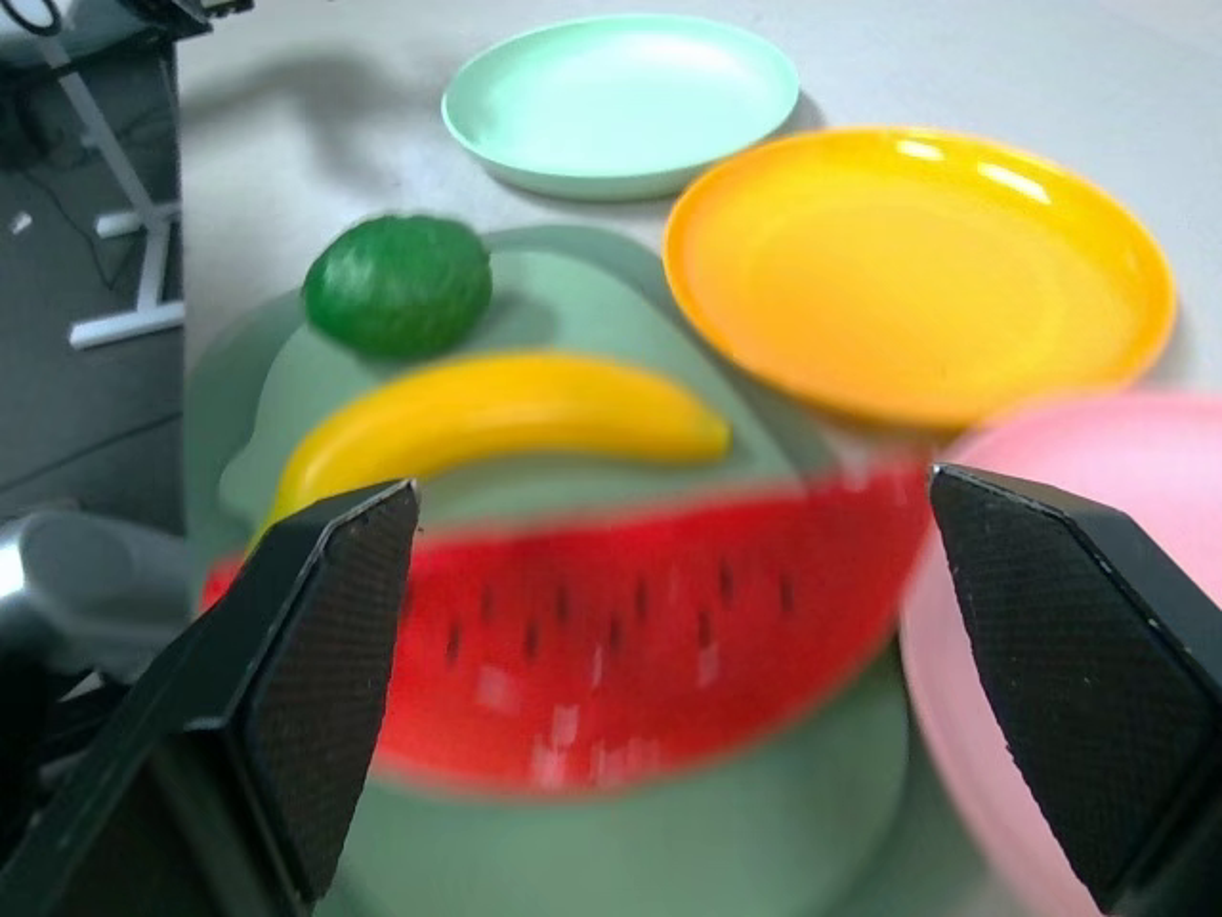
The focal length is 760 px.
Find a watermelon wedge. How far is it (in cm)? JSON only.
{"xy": [604, 654], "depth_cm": 17.1}
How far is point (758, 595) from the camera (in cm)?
17.2
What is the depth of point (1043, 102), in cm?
40.4
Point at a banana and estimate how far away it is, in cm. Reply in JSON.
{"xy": [468, 409], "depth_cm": 24.9}
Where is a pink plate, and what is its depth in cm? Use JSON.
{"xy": [1138, 453], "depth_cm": 23.4}
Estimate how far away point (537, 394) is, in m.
0.25
